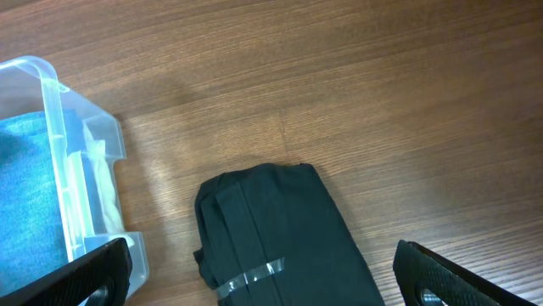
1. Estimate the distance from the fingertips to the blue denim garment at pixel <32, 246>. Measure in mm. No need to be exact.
298 millimetres.
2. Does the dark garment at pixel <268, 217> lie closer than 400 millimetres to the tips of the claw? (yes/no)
Yes.
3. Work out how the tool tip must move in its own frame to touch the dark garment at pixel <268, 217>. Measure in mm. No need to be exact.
2 millimetres to the left, 126 millimetres down and 182 millimetres forward.
